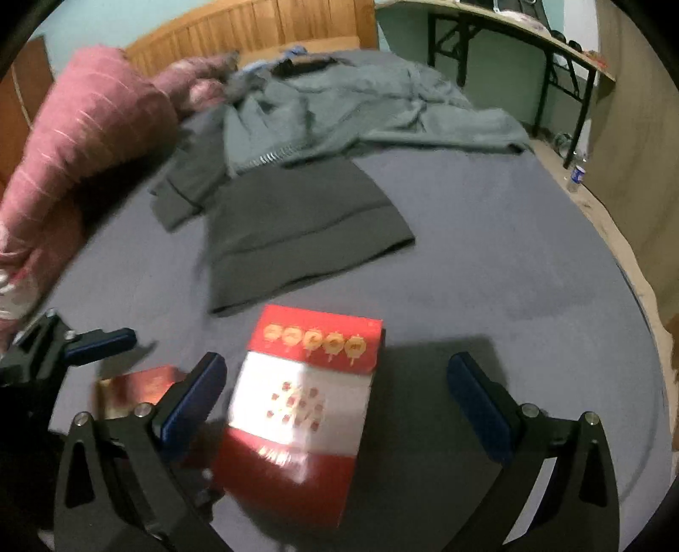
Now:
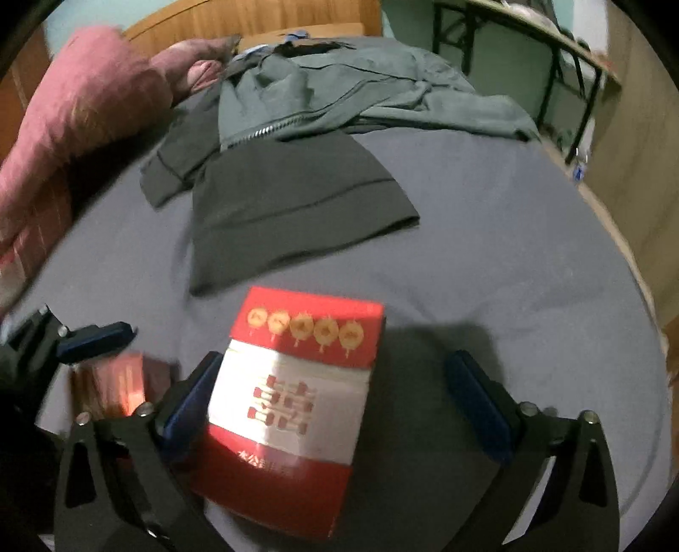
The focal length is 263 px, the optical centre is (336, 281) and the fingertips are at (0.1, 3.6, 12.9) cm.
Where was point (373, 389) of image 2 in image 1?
[374, 392]
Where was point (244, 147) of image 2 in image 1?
[252, 175]
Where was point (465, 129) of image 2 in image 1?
[460, 146]
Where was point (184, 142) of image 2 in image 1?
[193, 167]
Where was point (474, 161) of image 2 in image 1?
[468, 179]
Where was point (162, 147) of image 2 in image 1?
[172, 171]
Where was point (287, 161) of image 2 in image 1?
[293, 188]
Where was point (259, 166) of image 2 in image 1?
[267, 194]
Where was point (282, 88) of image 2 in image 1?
[285, 115]
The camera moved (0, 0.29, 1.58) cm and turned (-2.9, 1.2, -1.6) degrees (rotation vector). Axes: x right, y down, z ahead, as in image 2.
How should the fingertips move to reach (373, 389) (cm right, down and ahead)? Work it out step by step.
Match in image 1: (374, 392)
Lens distortion: too large to triangulate
Depth by eye ≈ 9.8 cm
Right of the camera ≈ 1.5 cm
Down from the camera ≈ 4.3 cm
Offset = (right, down, depth) − fingertips = (1.5, 4.3, 9.8) − (0.1, 3.6, 12.9) = (1.4, 0.7, -3.1) cm
Would closing now pinch that exact spot? maybe
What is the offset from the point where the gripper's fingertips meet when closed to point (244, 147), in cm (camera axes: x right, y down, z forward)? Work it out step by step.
Match in image 1: (252, 175)
Lens distortion: too large to triangulate
Depth by eye ≈ 18.1 cm
Right of the camera ≈ -7.4 cm
Down from the camera ≈ -10.7 cm
Offset = (right, down, depth) − fingertips = (-7.4, -10.7, 18.1) − (0.1, 3.6, 12.9) = (-7.5, -14.3, 5.2) cm
Would closing now pinch that exact spot? no
